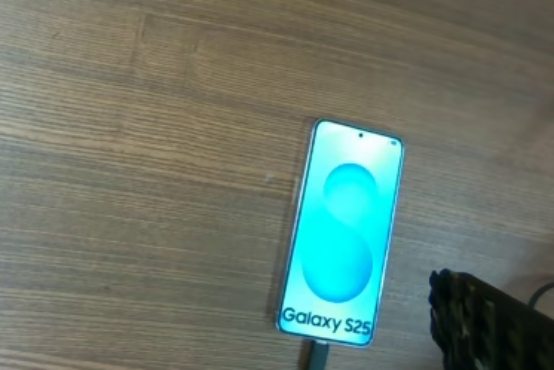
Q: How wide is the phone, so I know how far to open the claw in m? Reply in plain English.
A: About 0.069 m.
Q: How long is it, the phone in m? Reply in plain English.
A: It's about 0.145 m long.
